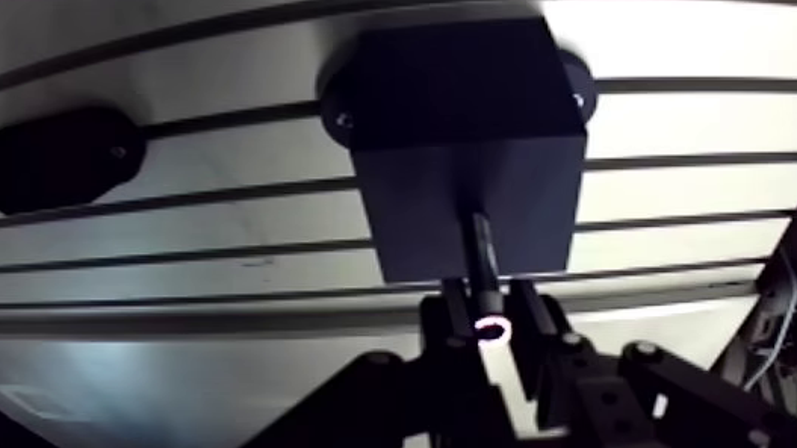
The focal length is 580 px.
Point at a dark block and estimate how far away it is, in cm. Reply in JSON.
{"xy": [452, 90], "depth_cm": 18.9}
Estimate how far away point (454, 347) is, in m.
0.134
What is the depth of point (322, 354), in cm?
41.4
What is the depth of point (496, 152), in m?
0.176
